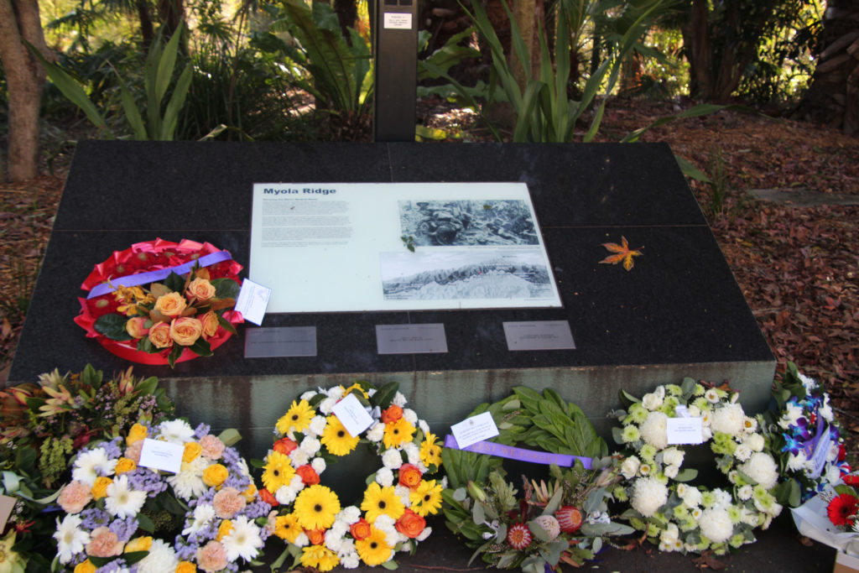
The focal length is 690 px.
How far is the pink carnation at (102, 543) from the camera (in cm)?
191.4
